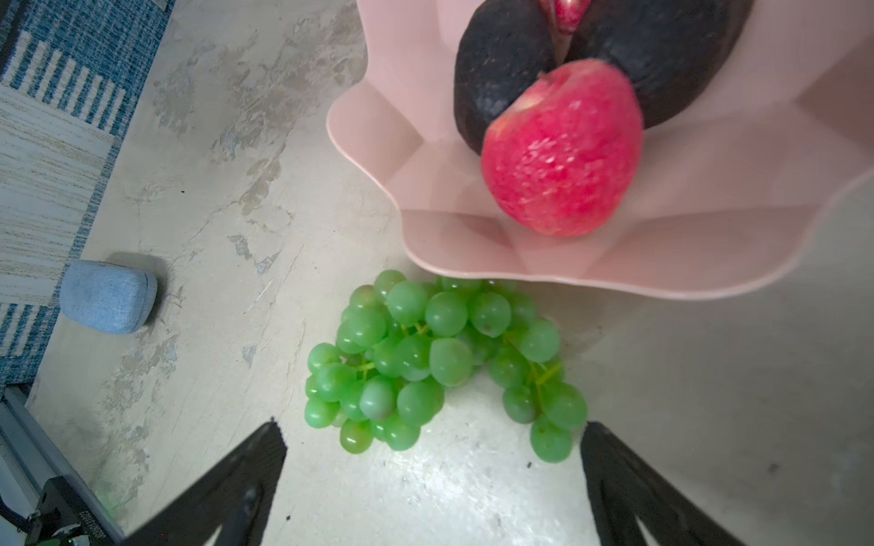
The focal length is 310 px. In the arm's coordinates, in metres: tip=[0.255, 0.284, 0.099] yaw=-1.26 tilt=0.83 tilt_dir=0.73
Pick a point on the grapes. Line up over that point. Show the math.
Grapes: at (425, 360)
Spot straight below the gripper: (491, 407)
Offset right in the image ≈ -0.013 m
Offset up in the image ≈ 0.023 m
Image right, in the arm's axes = (cos(yaw), sin(yaw)) = (cos(-1.26), sin(-1.26)) = (0.306, -0.952)
Image up, in the arm's axes = (-sin(yaw), cos(yaw)) = (0.952, 0.306)
Move = offset right × image right + offset up × image up = -0.013 × (0.306, -0.952) + 0.023 × (0.952, 0.306) = (0.018, 0.019) m
Target = tip + move = (0.255, 0.284) + (0.018, 0.019) = (0.273, 0.303) m
Distance to move = √(0.018² + 0.019²) = 0.026 m
Lined up already (within 0.02 m)? 0.026 ≥ 0.02, so no
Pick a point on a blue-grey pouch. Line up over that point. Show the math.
Blue-grey pouch: at (109, 298)
Spot straight below the gripper: (491, 407)
Offset right in the image ≈ -0.351 m
Offset up in the image ≈ 0.078 m
Image right, in the arm's axes = (cos(yaw), sin(yaw)) = (cos(-1.26), sin(-1.26)) = (0.306, -0.952)
Image up, in the arm's axes = (-sin(yaw), cos(yaw)) = (0.952, 0.306)
Move = offset right × image right + offset up × image up = -0.351 × (0.306, -0.952) + 0.078 × (0.952, 0.306) = (-0.033, 0.358) m
Target = tip + move = (0.255, 0.284) + (-0.033, 0.358) = (0.222, 0.642) m
Distance to move = √((-0.033)² + 0.358²) = 0.360 m
Lined up already (within 0.02 m)? 0.360 ≥ 0.02, so no
